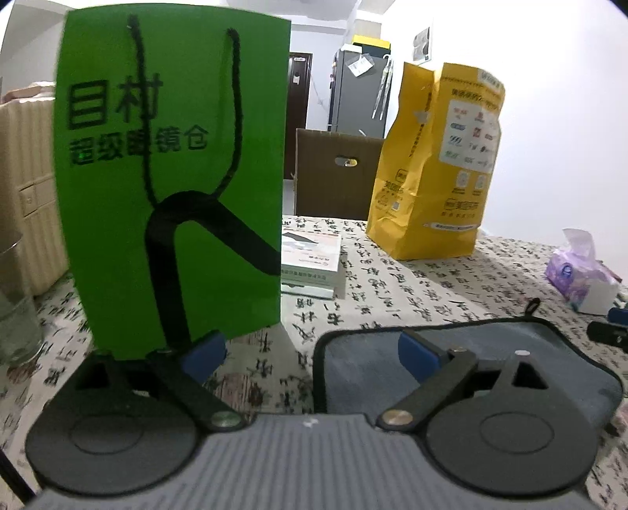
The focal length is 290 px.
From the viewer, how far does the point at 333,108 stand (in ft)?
9.066

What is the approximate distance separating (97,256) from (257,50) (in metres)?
0.179

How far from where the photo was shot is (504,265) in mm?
472

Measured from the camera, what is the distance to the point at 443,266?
0.442 m

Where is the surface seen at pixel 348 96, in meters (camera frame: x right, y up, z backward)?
(0.371, 1.689, -2.648)

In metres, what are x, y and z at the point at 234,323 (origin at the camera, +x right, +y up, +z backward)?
(-0.069, -0.054, -0.248)

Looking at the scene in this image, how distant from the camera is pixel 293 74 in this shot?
3860 millimetres

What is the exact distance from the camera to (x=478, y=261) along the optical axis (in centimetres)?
47.0

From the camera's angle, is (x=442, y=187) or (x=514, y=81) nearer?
(x=442, y=187)

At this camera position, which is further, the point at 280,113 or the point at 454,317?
the point at 454,317

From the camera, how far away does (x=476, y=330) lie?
0.272m

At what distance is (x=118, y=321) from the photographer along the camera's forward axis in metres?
0.182

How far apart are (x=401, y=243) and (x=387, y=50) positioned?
10.103 ft

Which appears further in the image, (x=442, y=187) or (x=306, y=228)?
(x=306, y=228)

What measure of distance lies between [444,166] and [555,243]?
78.5 centimetres

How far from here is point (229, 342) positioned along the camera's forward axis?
24.8cm

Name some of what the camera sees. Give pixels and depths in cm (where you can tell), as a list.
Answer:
- grey towel [490, 352]: 23.5 cm
- green paper bag [173, 189]: 17.3 cm
- calligraphy-print tablecloth [392, 283]: 37.6 cm
- glass [15, 306]

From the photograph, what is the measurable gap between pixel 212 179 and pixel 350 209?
987 mm
